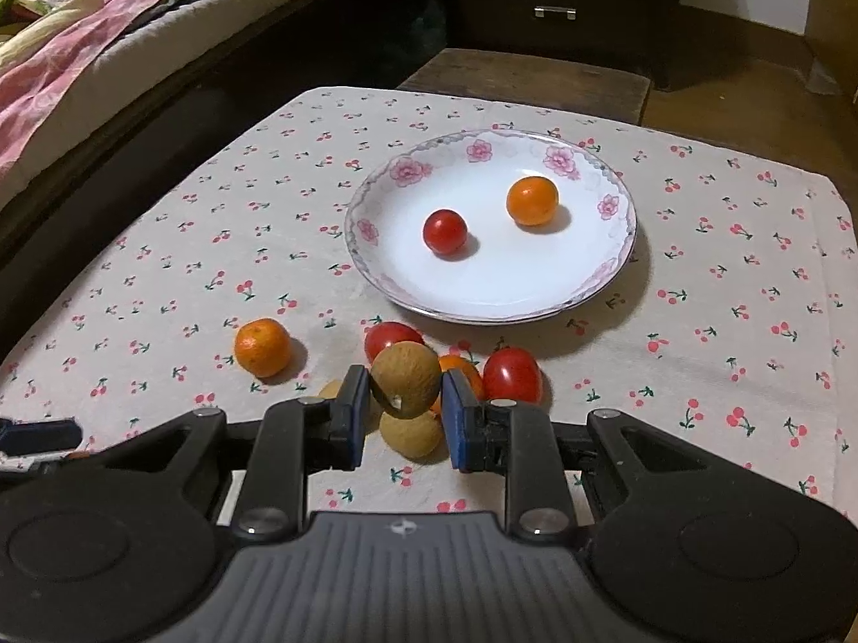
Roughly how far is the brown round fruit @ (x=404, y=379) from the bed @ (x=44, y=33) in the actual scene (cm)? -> Best guess: 52.8 cm.
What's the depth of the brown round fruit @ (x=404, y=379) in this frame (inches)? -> 5.5 in.
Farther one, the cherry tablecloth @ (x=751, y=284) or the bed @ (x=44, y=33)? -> The farther one is the bed.
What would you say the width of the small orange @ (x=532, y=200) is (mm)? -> roughly 36 mm
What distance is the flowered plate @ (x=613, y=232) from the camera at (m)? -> 0.281 m or so.
